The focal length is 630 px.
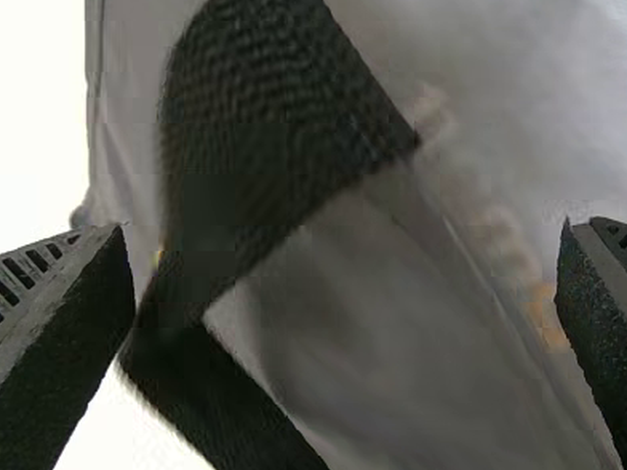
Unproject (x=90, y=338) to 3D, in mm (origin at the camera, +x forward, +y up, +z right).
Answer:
(104, -16, -35)

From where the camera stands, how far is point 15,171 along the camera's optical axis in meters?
0.436

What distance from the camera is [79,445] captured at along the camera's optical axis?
0.413 m

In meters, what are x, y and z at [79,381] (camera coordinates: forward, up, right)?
(0.100, -0.022, -0.035)

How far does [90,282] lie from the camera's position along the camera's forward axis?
10.4 cm

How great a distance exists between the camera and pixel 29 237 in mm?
430

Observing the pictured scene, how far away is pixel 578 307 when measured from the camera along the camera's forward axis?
4.04 inches

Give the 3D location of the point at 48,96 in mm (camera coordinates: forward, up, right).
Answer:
(454, 97, -183)

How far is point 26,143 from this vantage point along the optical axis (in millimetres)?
443

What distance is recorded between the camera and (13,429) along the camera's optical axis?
0.082m

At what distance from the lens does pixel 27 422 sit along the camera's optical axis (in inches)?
3.35

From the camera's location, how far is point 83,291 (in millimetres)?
101
